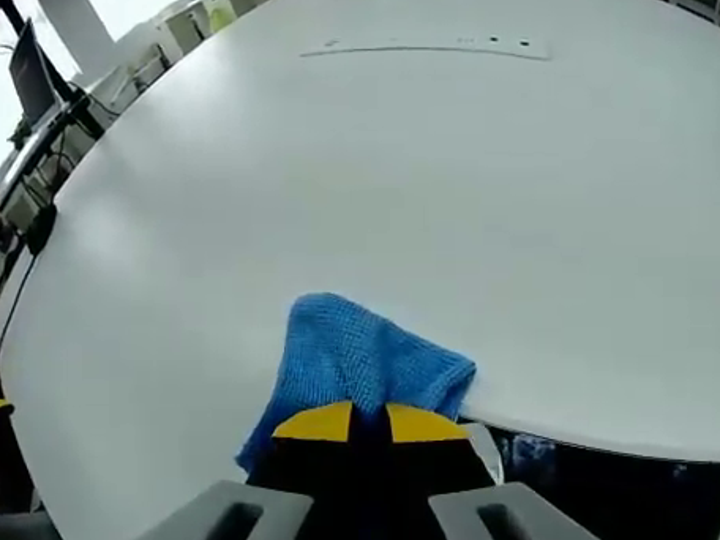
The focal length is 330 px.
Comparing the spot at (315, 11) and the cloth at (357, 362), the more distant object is the spot at (315, 11).
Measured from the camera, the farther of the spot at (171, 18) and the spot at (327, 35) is the spot at (171, 18).
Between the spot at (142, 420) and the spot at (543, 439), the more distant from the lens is the spot at (142, 420).
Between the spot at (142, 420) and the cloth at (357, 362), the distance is 6.1 inches.
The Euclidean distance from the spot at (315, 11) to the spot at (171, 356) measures 25.2 inches.
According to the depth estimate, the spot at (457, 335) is 5.8 inches from the camera.
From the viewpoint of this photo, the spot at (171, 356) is 7.1 inches away.
